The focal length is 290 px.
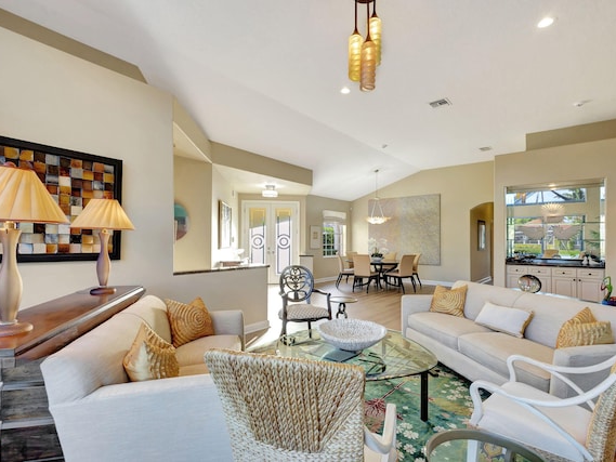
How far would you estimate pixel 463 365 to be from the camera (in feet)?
7.98

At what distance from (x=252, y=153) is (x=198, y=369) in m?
4.41

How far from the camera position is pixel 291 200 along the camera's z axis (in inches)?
315

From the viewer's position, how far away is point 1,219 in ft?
4.03

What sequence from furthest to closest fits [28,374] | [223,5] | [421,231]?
[421,231]
[223,5]
[28,374]

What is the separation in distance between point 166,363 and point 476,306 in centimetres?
293

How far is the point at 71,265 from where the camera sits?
2.64 m

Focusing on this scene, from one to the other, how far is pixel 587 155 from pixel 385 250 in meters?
5.46

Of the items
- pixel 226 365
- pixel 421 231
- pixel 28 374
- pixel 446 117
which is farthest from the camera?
pixel 421 231

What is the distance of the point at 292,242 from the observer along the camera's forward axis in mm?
8078

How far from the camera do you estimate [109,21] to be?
2.61 m

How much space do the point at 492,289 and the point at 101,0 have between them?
4403 millimetres

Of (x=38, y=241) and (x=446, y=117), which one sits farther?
(x=446, y=117)

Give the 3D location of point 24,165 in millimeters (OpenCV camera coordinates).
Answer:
(-2241, -522, 2383)

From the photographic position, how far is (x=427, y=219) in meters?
8.50

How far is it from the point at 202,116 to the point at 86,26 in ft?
5.25

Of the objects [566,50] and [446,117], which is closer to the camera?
[566,50]

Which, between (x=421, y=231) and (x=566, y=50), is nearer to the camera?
(x=566, y=50)

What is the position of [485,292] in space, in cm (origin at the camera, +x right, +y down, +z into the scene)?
(187, 65, 303)

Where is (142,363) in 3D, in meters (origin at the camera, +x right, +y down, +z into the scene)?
(-0.75, 0.60, 1.35)

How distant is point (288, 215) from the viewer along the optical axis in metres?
8.10

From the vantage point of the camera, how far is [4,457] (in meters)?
1.18

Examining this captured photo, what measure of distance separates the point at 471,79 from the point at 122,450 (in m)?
4.46
